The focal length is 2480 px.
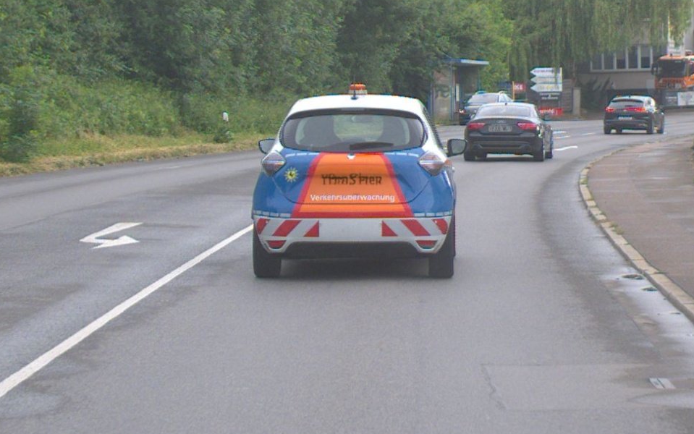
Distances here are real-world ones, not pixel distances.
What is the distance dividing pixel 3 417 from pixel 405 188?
8.75 meters

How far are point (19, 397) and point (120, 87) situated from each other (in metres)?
51.5

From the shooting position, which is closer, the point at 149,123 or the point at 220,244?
the point at 220,244

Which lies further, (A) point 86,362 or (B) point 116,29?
(B) point 116,29

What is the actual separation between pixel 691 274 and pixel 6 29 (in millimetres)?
36827

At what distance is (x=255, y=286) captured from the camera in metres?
19.5

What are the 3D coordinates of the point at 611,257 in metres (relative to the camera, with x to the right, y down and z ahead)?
(2.46, 0.38, 23.07)

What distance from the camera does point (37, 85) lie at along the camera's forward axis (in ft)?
183

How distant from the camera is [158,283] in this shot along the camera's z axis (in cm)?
1924

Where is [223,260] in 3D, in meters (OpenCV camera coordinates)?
(-1.10, 0.39, 22.21)

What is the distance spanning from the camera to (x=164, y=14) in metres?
70.6

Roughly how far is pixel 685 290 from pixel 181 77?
53552mm

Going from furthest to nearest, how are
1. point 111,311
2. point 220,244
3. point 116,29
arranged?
point 116,29, point 220,244, point 111,311

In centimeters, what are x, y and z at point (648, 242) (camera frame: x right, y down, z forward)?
(297, 25, 2444)

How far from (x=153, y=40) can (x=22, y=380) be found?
57819 millimetres

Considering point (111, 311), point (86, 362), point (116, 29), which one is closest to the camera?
point (86, 362)

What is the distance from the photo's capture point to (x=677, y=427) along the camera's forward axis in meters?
11.3

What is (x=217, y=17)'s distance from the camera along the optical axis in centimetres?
7137

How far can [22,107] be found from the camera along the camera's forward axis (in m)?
53.1

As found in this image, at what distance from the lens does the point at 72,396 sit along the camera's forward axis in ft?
40.5

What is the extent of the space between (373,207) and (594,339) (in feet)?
15.4

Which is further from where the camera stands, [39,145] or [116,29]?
[116,29]

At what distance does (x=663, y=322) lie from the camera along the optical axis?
54.5 feet
